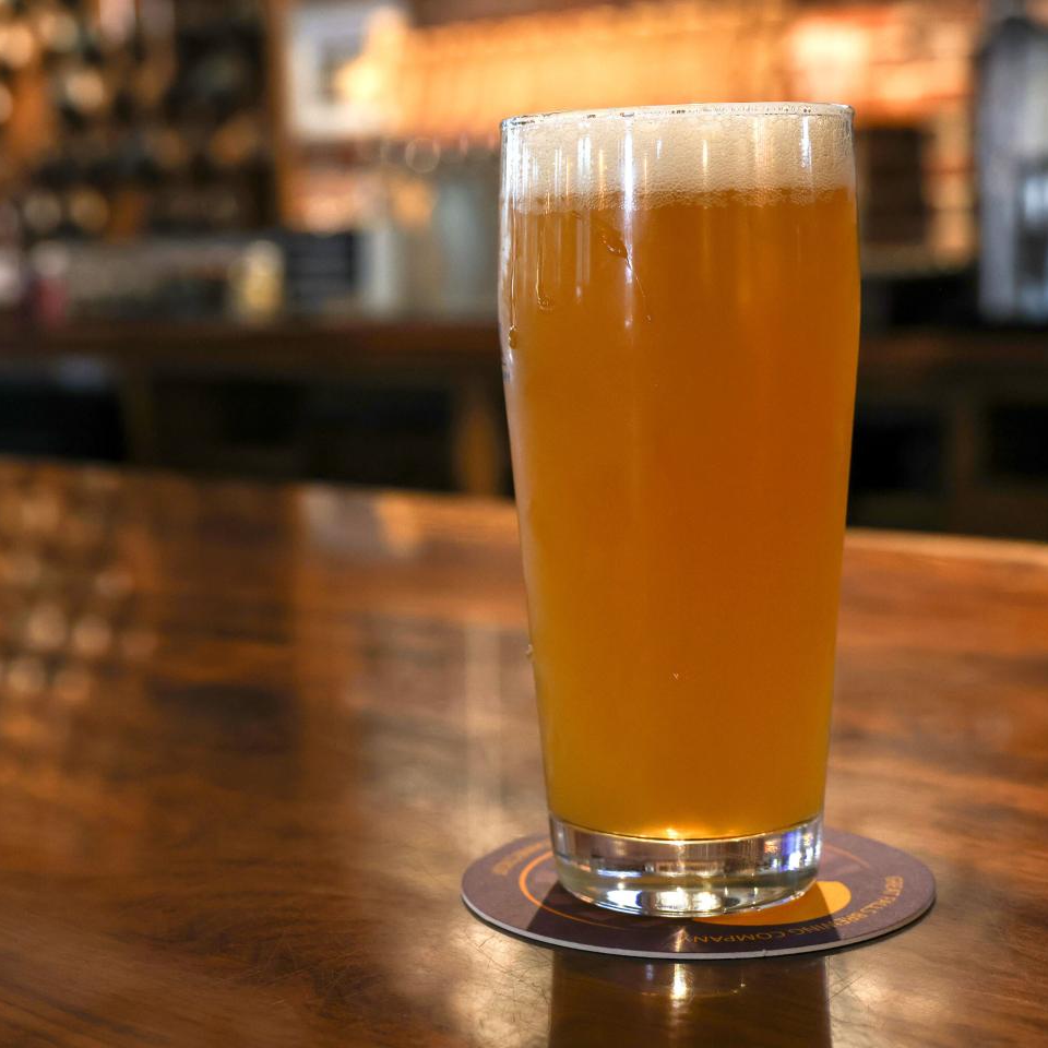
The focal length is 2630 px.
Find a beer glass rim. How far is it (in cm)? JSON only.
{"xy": [683, 111], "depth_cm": 54.7}
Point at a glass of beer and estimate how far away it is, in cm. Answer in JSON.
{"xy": [682, 487], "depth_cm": 54.9}
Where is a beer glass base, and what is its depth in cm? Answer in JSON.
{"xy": [683, 869], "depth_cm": 55.3}
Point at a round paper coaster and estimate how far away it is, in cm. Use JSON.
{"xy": [785, 927], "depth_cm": 53.4}
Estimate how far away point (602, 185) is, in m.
0.553
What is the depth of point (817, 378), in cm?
55.4
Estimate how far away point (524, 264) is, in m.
0.571
